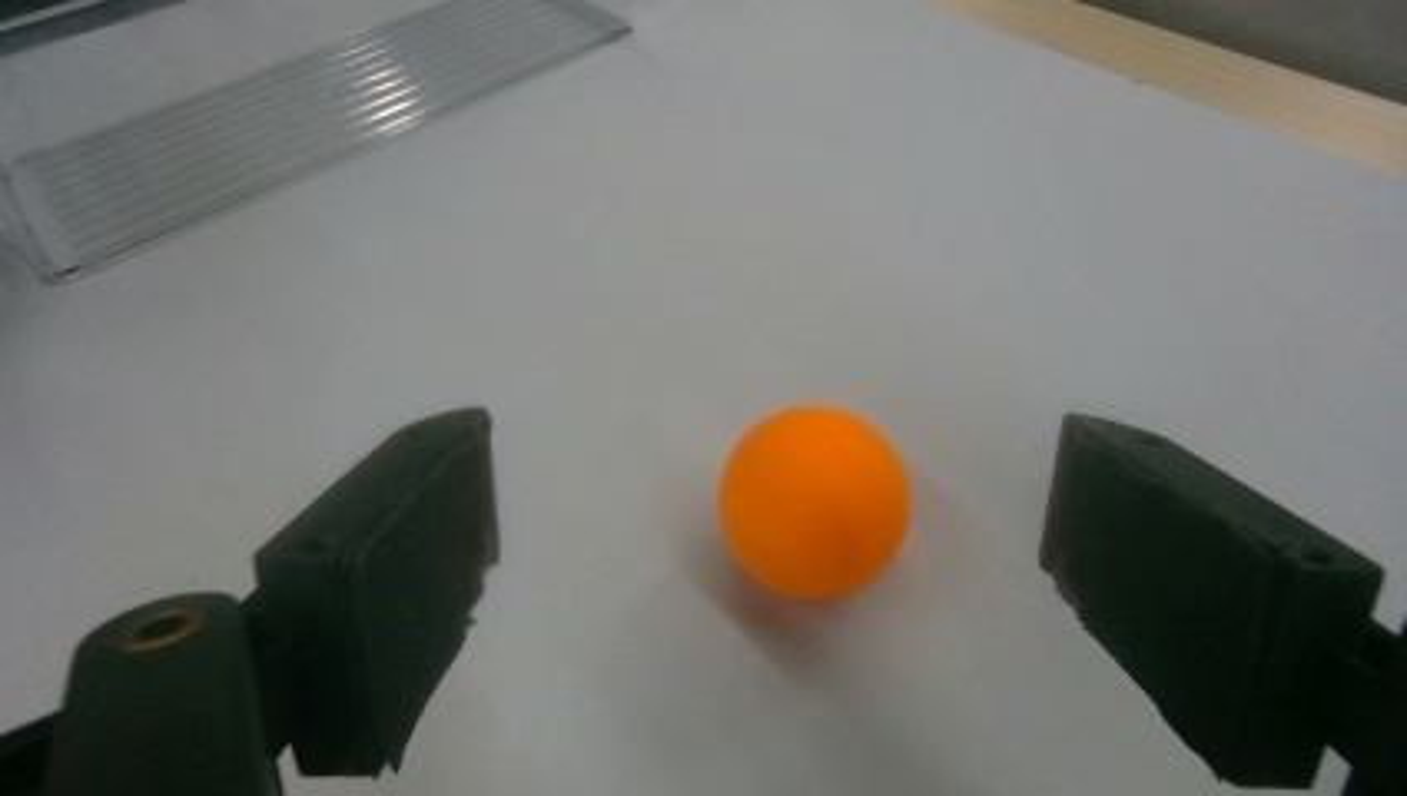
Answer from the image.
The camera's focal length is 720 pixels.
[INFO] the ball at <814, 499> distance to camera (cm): 14.0
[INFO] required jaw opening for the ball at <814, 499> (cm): 3.9
